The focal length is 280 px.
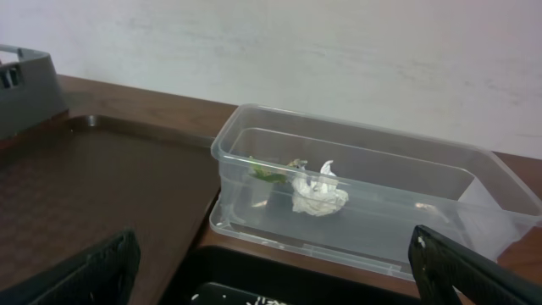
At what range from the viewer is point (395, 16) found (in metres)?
0.491

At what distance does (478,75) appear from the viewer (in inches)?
20.14

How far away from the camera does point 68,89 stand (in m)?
0.607

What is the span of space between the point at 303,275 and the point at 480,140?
1.776 ft

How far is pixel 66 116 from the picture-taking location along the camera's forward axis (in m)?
0.502

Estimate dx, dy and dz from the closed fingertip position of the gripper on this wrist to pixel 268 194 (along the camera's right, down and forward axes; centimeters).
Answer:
(0.0, 1.0, 18.8)

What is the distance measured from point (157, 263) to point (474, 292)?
0.268 m

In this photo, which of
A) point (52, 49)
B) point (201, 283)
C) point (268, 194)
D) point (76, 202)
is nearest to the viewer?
point (201, 283)

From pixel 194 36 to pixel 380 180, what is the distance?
460mm

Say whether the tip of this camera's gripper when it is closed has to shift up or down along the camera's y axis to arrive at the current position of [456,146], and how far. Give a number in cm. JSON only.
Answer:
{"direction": "up", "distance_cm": 4.1}

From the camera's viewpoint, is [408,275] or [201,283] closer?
[201,283]

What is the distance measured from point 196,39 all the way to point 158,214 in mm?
400

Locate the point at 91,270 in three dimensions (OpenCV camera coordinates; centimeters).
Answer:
(-4.8, 3.3, 7.4)

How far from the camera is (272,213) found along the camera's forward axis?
29.9 centimetres

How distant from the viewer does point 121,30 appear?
1.947 feet

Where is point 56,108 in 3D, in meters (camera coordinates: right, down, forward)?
(-0.392, -0.080, 0.502)

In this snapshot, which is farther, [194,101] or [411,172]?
[194,101]

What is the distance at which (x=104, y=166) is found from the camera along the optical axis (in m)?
0.385

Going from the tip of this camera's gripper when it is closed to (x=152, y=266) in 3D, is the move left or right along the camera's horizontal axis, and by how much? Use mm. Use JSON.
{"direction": "left", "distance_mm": 112}

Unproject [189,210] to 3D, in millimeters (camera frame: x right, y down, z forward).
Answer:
(-96, 72, 333)

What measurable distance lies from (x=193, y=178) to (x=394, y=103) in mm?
426

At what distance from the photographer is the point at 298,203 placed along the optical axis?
0.924 ft

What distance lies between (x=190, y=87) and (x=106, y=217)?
389mm

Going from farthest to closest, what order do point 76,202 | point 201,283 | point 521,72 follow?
point 521,72 → point 76,202 → point 201,283

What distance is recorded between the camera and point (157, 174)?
1.261ft

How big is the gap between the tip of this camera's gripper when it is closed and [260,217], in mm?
216

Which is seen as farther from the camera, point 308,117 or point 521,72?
point 521,72
